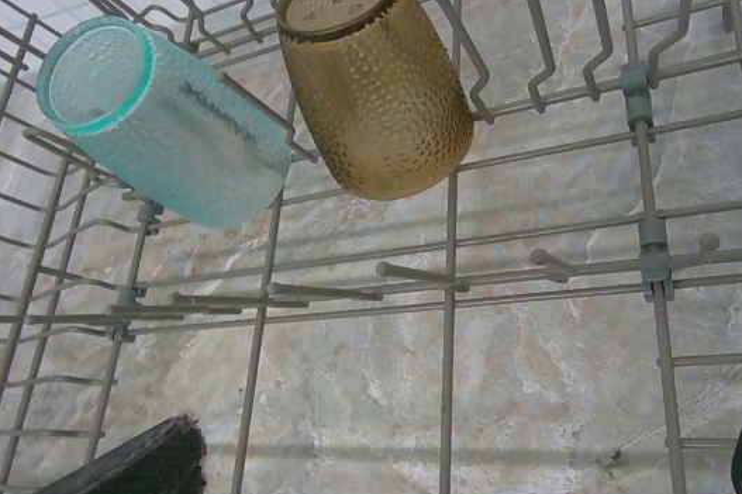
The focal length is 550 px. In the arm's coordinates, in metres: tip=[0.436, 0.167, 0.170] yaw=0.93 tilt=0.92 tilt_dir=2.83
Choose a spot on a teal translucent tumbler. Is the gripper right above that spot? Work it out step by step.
Teal translucent tumbler: pixel (131, 97)
Spot straight below the gripper: (616, 465)
Error right in the image ≈ -0.151 m
Error up in the image ≈ 0.134 m
Image right, in the arm's axes = (cos(yaw), sin(yaw)) = (cos(0.93), sin(0.93)) = (0.598, 0.802)
Image up, in the arm's axes = (-sin(yaw), cos(yaw)) = (-0.802, 0.598)
Move = error right × image right + error up × image up = -0.151 × (0.598, 0.802) + 0.134 × (-0.802, 0.598) = (-0.198, -0.041) m
Goal = tip + move = (0.436, 0.167) + (-0.198, -0.041) = (0.238, 0.126) m
Length of the move = √((-0.198)² + (-0.041)²) = 0.202 m
Lined up (within 0.02 m)? 0.202 ≥ 0.02, so no
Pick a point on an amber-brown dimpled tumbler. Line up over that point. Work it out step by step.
Amber-brown dimpled tumbler: pixel (372, 75)
Spot straight below the gripper: (616, 465)
Error right in the image ≈ -0.055 m
Error up in the image ≈ 0.132 m
Image right, in the arm's axes = (cos(yaw), sin(yaw)) = (cos(0.93), sin(0.93)) = (0.598, 0.802)
Image up, in the arm's axes = (-sin(yaw), cos(yaw)) = (-0.802, 0.598)
Move = error right × image right + error up × image up = -0.055 × (0.598, 0.802) + 0.132 × (-0.802, 0.598) = (-0.139, 0.035) m
Goal = tip + move = (0.436, 0.167) + (-0.139, 0.035) = (0.297, 0.202) m
Length of the move = √((-0.139)² + 0.035²) = 0.143 m
Lined up before moving (within 0.02 m)? 0.143 ≥ 0.02, so no
